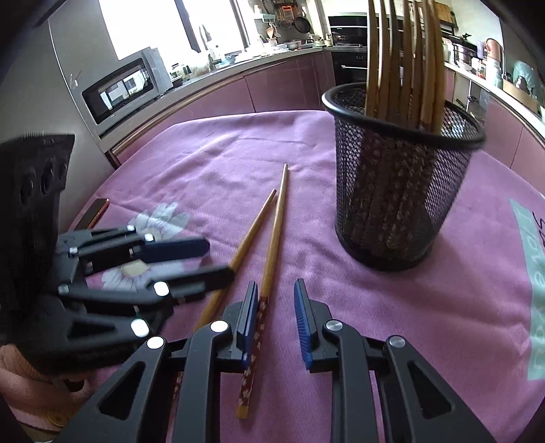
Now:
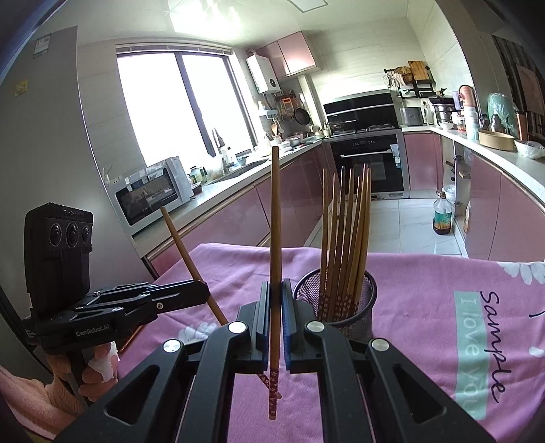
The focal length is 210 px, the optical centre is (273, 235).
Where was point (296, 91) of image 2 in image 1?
[298, 1]
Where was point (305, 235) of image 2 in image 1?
hidden
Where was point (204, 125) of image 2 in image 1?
[190, 23]
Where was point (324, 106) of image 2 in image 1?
[328, 18]
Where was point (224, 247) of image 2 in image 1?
[202, 121]
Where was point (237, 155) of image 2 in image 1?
[226, 55]
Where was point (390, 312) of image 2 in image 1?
hidden
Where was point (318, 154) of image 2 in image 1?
[317, 61]
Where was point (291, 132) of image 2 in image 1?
[288, 38]
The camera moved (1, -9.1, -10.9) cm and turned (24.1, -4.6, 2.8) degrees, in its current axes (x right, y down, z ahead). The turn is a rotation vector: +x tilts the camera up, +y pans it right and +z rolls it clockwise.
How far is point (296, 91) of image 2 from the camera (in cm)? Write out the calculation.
In image 1: (298, 1)
Lens distortion: too large to triangulate
Depth: about 222.9 cm
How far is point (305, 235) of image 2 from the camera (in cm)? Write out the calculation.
In image 1: hidden, so can't triangulate
Depth: about 168.7 cm
